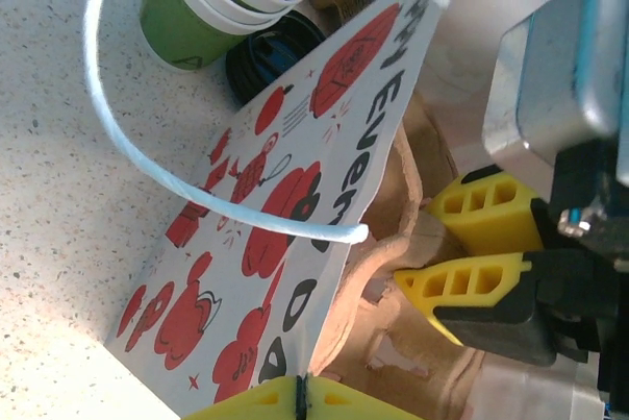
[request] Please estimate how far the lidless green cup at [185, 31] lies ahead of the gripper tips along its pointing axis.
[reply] Along the tool axis, the lidless green cup at [185, 31] sits beyond the tool tip by 24.4 centimetres.
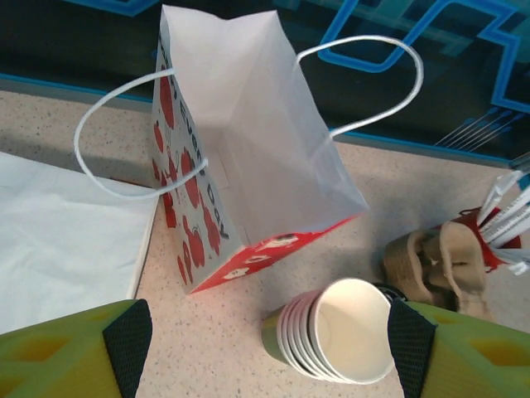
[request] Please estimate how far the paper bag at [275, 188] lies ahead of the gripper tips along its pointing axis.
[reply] Along the tool axis, the paper bag at [275, 188] sits beyond the tool tip by 28.5 centimetres.
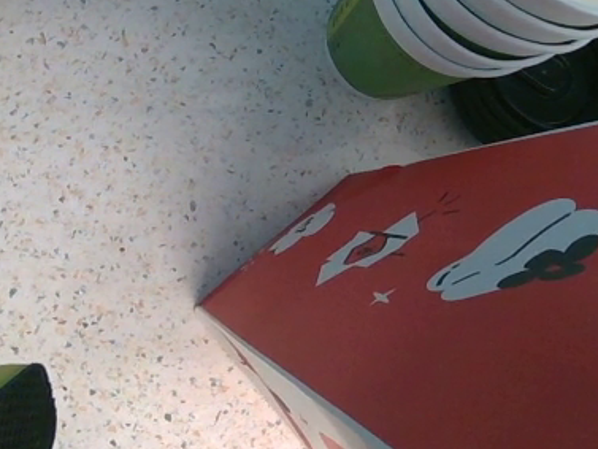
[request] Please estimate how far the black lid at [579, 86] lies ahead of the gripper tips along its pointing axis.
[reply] Along the tool axis, the black lid at [579, 86] sits beyond the tool tip by 25.3 centimetres.
